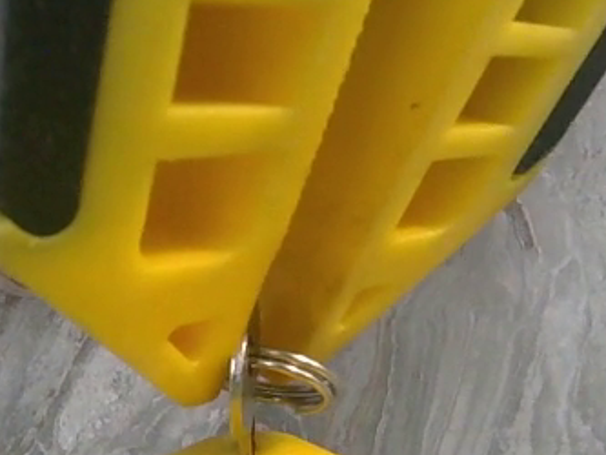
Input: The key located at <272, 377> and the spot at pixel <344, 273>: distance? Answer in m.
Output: 0.017 metres.
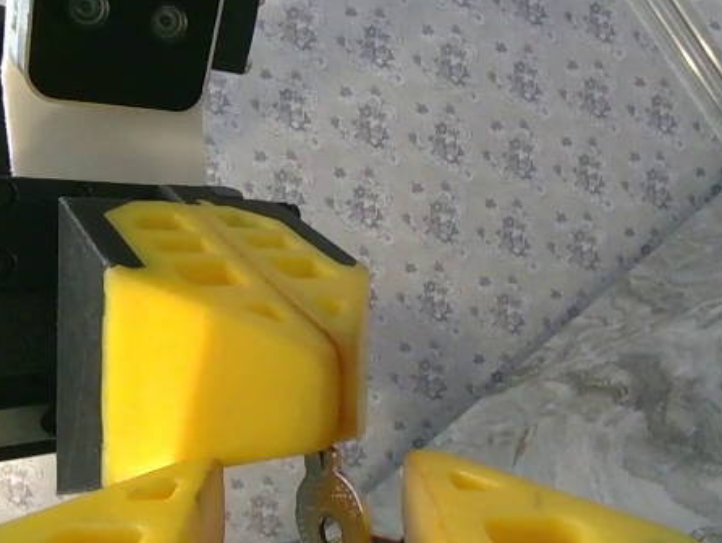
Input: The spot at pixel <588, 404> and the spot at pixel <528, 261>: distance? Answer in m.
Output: 0.224 metres.
